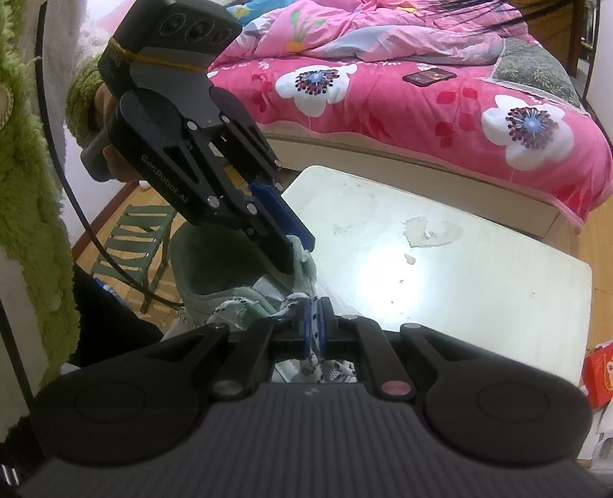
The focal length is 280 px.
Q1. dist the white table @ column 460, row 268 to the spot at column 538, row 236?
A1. Straight-line distance, the white table @ column 460, row 268 to the spot at column 538, row 236: 0.757 meters.

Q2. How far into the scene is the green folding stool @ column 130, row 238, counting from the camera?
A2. From the look of it, the green folding stool @ column 130, row 238 is 0.820 meters from the camera.

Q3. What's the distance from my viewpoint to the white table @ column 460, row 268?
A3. From the lens, the white table @ column 460, row 268 is about 0.259 meters away.

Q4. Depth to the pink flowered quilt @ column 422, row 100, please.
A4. Relative to the camera, the pink flowered quilt @ column 422, row 100 sits at a depth of 0.613 meters.

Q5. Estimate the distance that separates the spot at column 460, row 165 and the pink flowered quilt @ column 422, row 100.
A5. The segment joining the spot at column 460, row 165 and the pink flowered quilt @ column 422, row 100 has a length of 0.197 meters.

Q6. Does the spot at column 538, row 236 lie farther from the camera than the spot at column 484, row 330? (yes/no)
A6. Yes.

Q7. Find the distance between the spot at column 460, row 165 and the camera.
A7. Along the camera's viewing axis, the spot at column 460, row 165 is 0.666 meters out.

